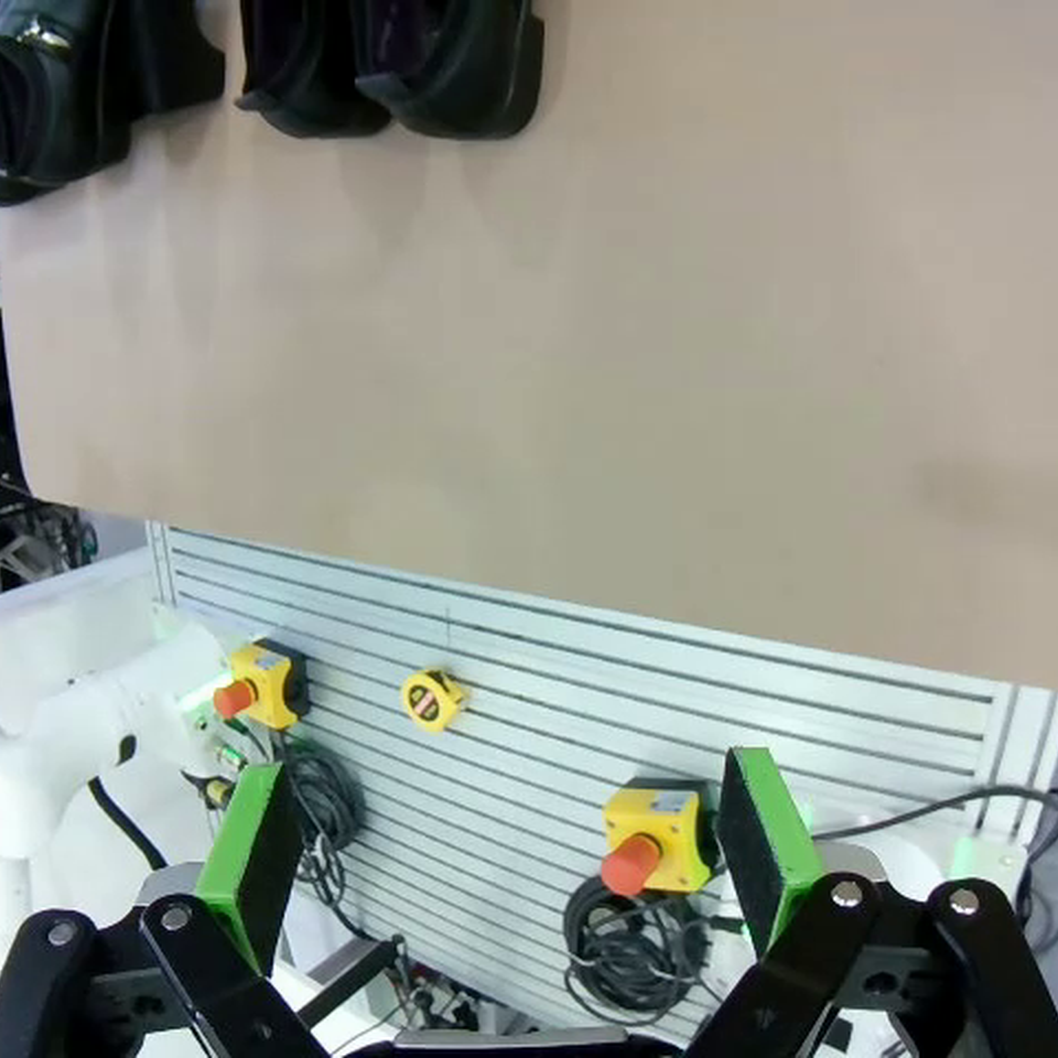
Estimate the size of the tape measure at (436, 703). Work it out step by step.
Real size ≈ 5.9 cm
Edge pixels: (407, 679), (453, 717)
Size in the image = √((453 - 407)² + (717 - 679)²) = 60 px
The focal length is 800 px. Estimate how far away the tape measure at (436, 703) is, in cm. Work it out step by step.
Distance from the camera = focal length · real size / size in the image = 800 · 5.9 / 60 = 78.7 cm
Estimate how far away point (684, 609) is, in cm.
44.3
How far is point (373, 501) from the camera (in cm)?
56.1
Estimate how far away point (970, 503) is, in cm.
33.5
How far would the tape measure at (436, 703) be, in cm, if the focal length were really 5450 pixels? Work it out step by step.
Distance from the camera = focal length · real size / size in the image = 5450 · 5.9 / 60 = 535.9 cm
